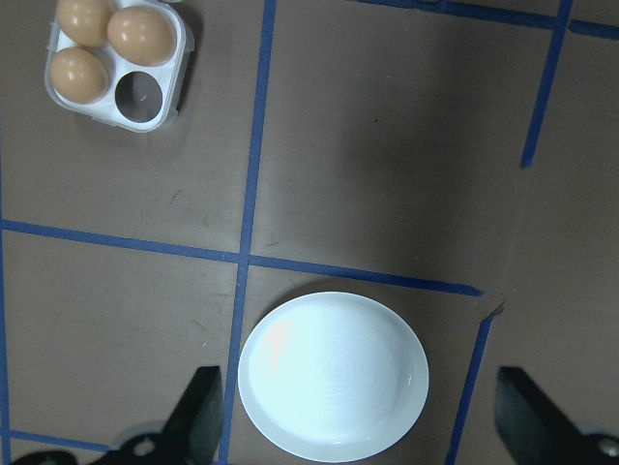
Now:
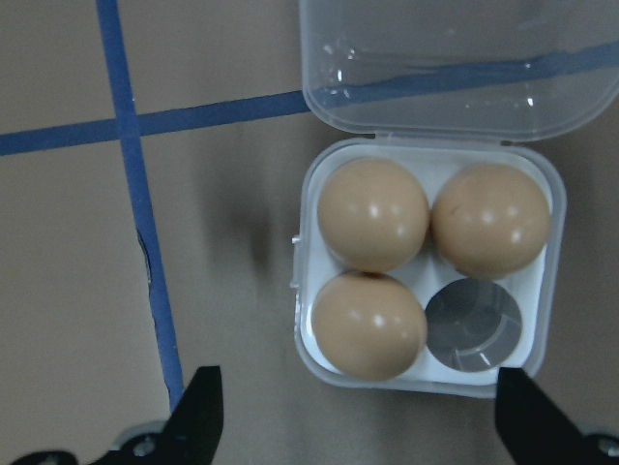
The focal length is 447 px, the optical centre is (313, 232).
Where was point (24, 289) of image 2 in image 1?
out of view
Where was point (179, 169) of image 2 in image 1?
out of view
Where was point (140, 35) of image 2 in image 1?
out of view
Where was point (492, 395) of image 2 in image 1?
[142, 136]
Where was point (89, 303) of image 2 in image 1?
out of view
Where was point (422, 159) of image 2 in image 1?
out of view
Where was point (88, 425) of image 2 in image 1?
out of view
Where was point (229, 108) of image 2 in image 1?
out of view
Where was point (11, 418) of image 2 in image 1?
out of view
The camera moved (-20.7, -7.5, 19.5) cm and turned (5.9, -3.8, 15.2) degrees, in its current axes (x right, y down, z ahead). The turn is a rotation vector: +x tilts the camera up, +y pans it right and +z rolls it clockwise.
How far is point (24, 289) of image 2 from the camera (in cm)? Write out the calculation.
In image 1: out of view, so can't triangulate
Depth ≈ 22.8 cm
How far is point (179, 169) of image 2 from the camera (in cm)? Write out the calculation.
In image 1: out of view, so can't triangulate
Depth ≈ 21.5 cm
